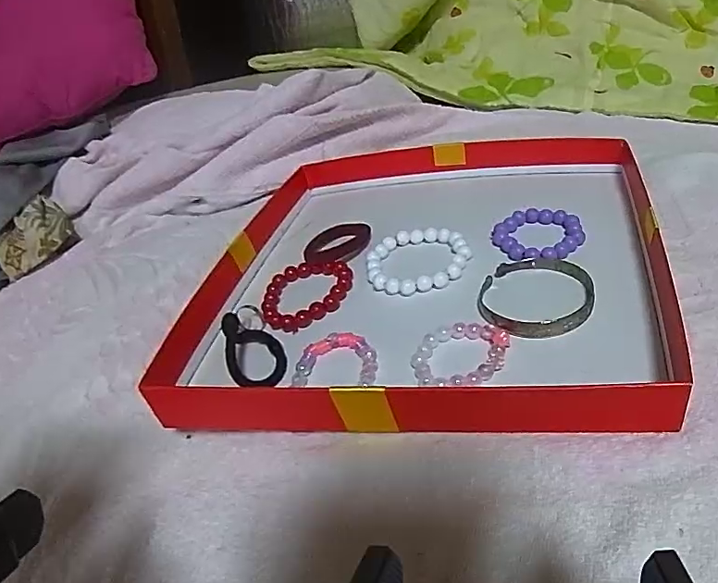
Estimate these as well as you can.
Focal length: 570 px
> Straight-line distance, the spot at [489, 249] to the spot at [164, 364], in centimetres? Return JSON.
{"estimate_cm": 20.4}
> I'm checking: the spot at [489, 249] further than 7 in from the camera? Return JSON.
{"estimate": true}
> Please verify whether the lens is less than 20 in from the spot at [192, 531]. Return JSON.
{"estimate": true}
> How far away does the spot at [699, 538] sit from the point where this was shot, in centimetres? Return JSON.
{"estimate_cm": 16.8}
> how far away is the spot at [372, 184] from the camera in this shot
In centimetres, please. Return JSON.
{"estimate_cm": 46.7}
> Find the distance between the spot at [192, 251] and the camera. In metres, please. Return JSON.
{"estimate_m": 0.481}
